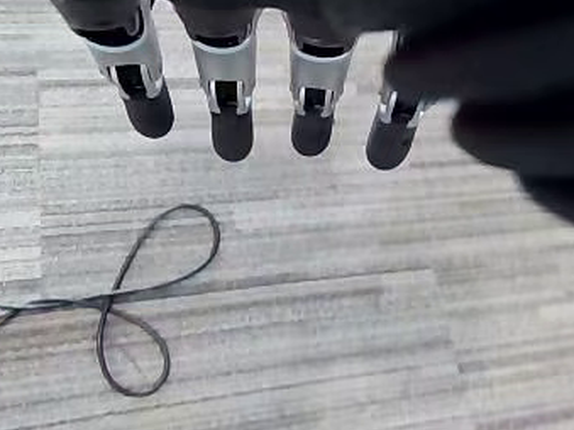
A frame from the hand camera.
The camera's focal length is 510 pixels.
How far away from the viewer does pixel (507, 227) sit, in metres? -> 0.679 metres
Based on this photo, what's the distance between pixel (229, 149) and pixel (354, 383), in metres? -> 0.408 metres
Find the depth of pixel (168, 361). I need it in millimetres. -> 606 millimetres
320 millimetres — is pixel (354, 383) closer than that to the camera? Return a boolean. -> False
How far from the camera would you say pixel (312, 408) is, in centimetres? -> 58.7 centimetres
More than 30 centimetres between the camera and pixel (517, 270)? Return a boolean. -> True
